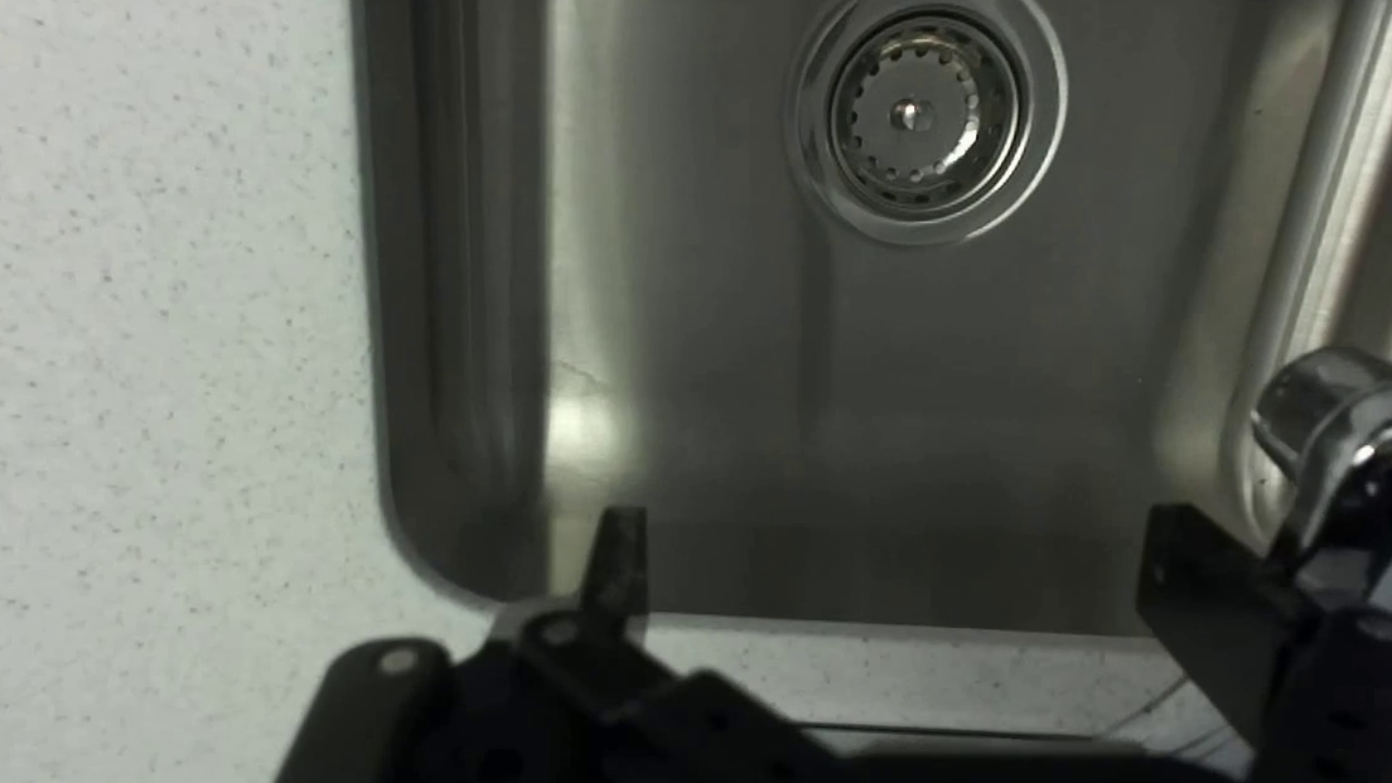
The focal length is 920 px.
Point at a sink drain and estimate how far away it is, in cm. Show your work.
Pixel: (929, 86)
Endpoints: (791, 108), (1064, 108)
Size in pixels = 1064 − 791 = 273 px
Physical size ≈ 11.8 cm
Distance = focal length × physical size / size in pixels = 920 × 11.8 / 273 = 39.8 cm
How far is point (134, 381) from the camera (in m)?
0.276
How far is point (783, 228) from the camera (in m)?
0.416
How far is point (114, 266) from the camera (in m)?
0.263
